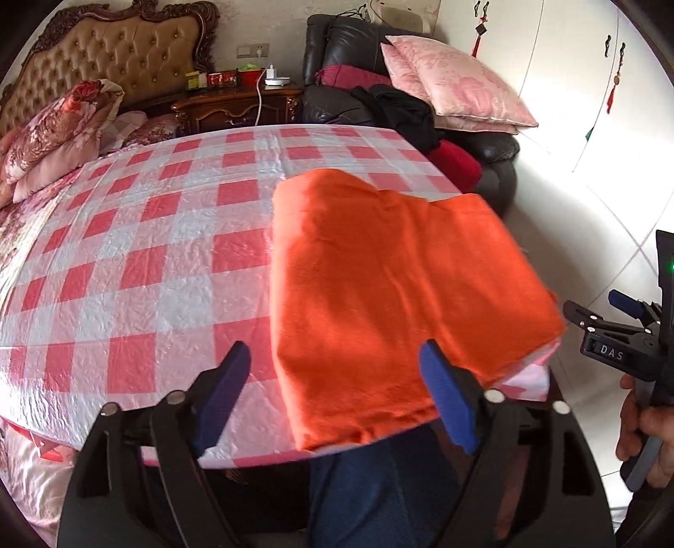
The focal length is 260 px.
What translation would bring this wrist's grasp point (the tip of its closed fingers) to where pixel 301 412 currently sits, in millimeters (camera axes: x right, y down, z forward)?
(-23, 55, 26)

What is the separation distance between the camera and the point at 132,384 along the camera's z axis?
0.154 m

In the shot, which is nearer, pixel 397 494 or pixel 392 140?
pixel 397 494

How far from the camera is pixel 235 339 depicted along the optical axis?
19.8 cm

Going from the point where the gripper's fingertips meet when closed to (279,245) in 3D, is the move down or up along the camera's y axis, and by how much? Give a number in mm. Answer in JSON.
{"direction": "up", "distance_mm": 64}

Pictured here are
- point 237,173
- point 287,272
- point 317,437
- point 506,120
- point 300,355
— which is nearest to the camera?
point 317,437

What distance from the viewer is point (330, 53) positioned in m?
0.884

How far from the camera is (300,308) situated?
8.06 inches

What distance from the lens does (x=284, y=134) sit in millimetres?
466

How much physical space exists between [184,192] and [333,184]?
0.745ft

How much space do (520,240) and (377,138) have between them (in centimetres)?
91.0

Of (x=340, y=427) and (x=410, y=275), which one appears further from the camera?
(x=410, y=275)

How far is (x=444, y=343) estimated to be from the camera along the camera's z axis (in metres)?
0.201

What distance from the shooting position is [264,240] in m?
0.270

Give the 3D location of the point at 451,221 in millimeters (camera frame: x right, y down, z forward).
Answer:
(140, -69, 291)

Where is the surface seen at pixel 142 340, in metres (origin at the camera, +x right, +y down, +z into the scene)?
(-0.171, 0.056, 0.179)

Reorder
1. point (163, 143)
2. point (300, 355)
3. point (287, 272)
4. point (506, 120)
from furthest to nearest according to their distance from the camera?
point (506, 120) → point (163, 143) → point (287, 272) → point (300, 355)

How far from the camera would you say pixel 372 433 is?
15.7 centimetres

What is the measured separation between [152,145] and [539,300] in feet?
2.430

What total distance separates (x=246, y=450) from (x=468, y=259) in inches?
10.93

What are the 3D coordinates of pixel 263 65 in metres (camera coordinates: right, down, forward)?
(-0.401, -1.179, 1.050)

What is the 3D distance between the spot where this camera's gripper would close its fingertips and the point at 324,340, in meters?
0.065

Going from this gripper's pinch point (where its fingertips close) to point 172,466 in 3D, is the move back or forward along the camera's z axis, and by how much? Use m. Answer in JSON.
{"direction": "back", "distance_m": 0.091}

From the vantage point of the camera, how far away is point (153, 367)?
0.167 m

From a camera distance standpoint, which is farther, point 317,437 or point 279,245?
point 279,245

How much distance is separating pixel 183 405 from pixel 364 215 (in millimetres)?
226

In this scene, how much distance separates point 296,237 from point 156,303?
0.149 metres
